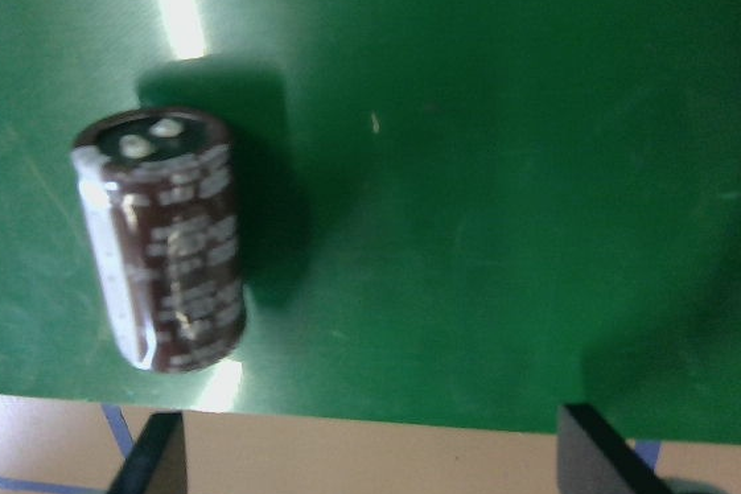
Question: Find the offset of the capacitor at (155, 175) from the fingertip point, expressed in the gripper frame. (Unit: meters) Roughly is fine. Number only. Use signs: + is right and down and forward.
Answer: (-0.04, -0.07, -0.05)

